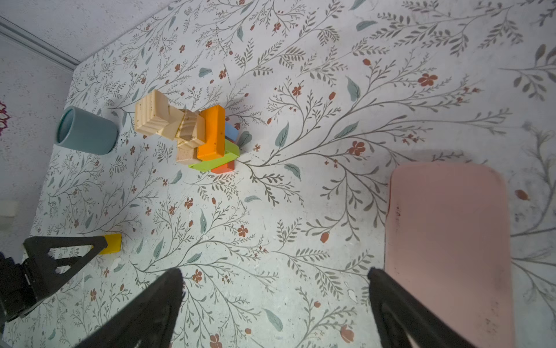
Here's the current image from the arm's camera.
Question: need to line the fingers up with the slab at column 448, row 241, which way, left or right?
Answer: Right.

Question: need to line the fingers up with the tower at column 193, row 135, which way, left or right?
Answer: Left.

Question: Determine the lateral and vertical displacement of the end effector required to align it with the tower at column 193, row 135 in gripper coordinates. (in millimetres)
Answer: Left: 88 mm; up: 23 mm.

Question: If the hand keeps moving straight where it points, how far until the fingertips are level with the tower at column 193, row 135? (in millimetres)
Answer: 143 mm.

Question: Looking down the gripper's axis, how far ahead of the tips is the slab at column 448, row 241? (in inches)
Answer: 1.5 in.

